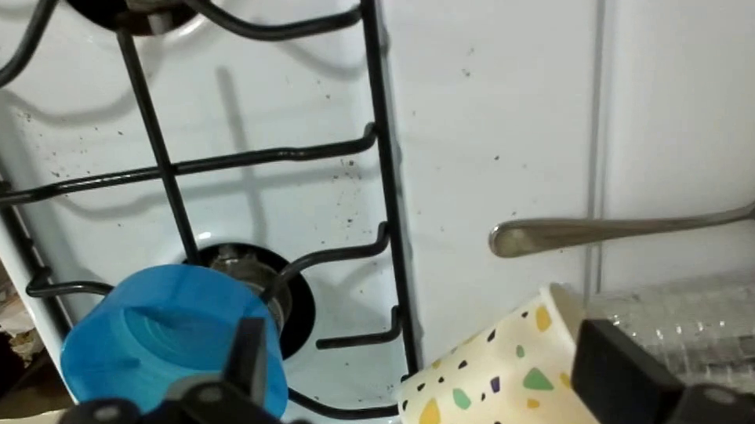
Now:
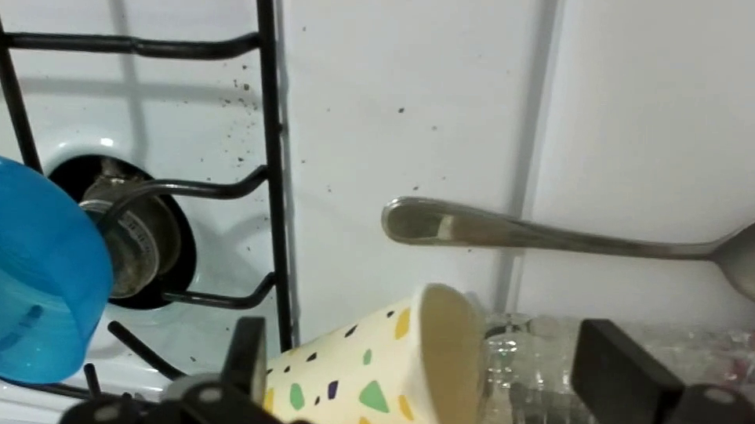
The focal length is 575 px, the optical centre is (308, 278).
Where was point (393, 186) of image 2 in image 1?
[494, 216]
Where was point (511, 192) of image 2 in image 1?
[587, 200]
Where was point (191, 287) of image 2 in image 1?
[312, 334]
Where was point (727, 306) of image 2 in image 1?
out of view
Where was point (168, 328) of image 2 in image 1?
[297, 374]
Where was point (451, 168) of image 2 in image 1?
[540, 192]
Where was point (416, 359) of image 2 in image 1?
[568, 342]
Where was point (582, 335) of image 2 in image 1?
on the gripper
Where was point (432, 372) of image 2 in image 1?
hidden
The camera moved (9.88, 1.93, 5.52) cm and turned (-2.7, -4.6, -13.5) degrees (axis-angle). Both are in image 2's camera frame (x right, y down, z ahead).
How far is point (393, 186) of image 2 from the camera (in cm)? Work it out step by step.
In image 1: (494, 216)
Lens distortion: small
With the camera's turn undone = (494, 216) rotated by (2.7, 4.6, 13.5) degrees = (560, 239)
Parallax in x = 560 - 393 = 167 px
Pixels from centre = 560 - 308 = 252 px
Depth = (focal length * move right - pixels from centre * move ahead) / parallax = (575 * 9.88 - 252 * 5.52) / 167 = (5681 - 1391.04) / 167 = 4289.96 / 167 = 25.7 cm
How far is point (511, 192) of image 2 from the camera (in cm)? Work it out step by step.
In image 1: (587, 200)
Lens distortion: small
With the camera's turn undone = (587, 200) rotated by (2.7, 4.6, 13.5) degrees = (662, 245)
Parallax in x = 662 - 511 = 151 px
Pixels from centre = 662 - 308 = 354 px
Depth = (focal length * move right - pixels from centre * move ahead) / parallax = (575 * 9.88 - 354 * 5.52) / 151 = (5681 - 1954.08) / 151 = 3726.92 / 151 = 24.7 cm
